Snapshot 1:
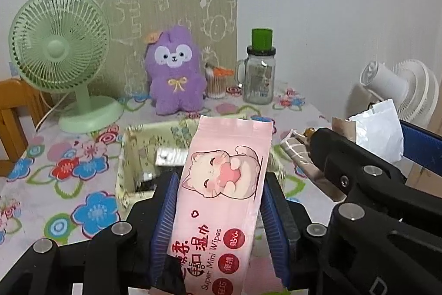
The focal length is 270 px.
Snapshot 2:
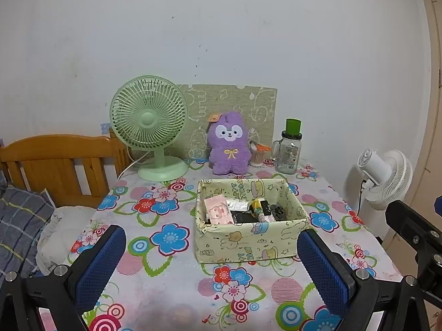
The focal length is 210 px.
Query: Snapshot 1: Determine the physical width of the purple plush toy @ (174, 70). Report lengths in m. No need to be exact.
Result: 0.13
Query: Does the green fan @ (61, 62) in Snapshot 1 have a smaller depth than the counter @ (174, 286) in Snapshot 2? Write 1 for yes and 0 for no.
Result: 0
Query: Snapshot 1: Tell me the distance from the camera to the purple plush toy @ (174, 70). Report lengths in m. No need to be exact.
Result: 0.62
